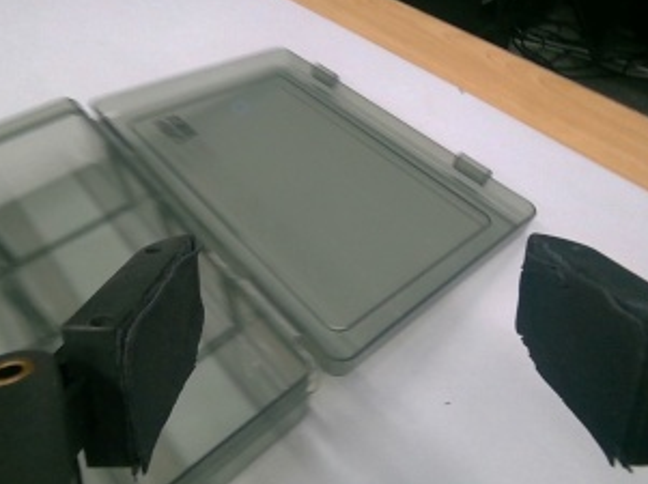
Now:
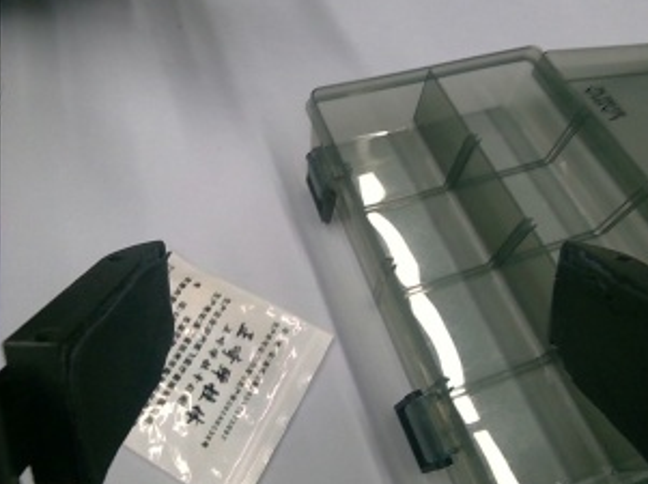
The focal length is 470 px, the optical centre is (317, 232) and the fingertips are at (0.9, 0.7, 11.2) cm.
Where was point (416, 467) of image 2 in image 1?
out of view
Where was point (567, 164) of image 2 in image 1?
[154, 201]
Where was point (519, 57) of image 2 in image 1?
[62, 111]
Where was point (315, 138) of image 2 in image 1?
out of view
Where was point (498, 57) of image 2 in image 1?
[33, 120]
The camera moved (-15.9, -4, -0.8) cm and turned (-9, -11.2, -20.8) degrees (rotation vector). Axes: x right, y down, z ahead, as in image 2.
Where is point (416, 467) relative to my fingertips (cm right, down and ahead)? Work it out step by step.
In image 1: out of view, so can't triangulate
Estimated depth ≈ 18.3 cm
Right of the camera ≈ 3.9 cm
Down from the camera ≈ 9.3 cm
Offset = (right, down, depth) - fingertips = (3.9, 9.3, 18.3) - (0.9, 0.7, 11.2) = (3.0, 8.6, 7.1) cm
Would closing now pinch that exact spot? no
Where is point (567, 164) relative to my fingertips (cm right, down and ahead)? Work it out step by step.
In image 1: (154, 201)
Lens distortion: small
Corrected for the turn = (154, 201) rotated by (9, 11.2, 20.8) degrees = (281, 90)
Shift in x = 281 - 567 = -286 px
Pixels from centre = 281 - 317 = -36 px
Depth = (focal length × move right - pixels from centre × move ahead) / shift = (470 × (-15.9) - (-36) × (-0.8)) / (-286) = (-7473 - 28.8) / (-286) = -7501.8 / (-286) = 26.2 cm
Right of the camera = (x - centre x) × depth / focal length = (567 - 317) × 26.2 / 470 = 13.9 cm
Down from the camera = (y - centre y) × depth / focal length = (164 - 232) × 26.2 / 470 = -3.8 cm
Offset = (right, down, depth) - fingertips = (13.9, -3.8, 26.2) - (0.9, 0.7, 11.2) = (13.0, -4.5, 15.0) cm
Would closing now pinch that exact spot? no
